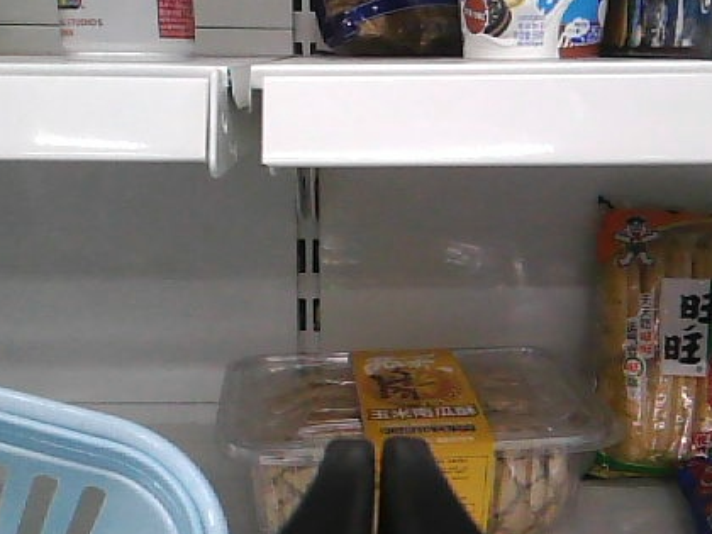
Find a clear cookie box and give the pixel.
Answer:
(414, 428)

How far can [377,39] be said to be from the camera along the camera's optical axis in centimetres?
51.0

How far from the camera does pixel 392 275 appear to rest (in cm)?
65.5

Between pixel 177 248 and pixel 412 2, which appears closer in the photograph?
pixel 412 2

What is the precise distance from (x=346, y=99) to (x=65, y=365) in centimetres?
49.9

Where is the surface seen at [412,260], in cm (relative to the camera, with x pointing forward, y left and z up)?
(65.2, -4.4, 0.5)

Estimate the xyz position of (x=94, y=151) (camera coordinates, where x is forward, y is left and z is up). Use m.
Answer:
(0.288, 0.088, 0.039)

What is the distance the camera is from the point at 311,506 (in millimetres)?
94

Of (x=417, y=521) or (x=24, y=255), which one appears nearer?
(x=417, y=521)

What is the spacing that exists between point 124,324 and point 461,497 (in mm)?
326

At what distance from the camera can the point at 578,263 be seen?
0.648m

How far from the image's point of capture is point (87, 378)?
68.7 centimetres

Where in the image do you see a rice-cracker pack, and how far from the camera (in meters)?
[684, 336], 0.588 meters

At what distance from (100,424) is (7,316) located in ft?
1.410

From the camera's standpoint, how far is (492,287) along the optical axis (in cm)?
65.5

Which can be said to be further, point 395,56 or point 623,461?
point 623,461

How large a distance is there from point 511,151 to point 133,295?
1.528 feet

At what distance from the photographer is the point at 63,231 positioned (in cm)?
65.5

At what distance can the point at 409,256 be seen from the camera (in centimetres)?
65.1
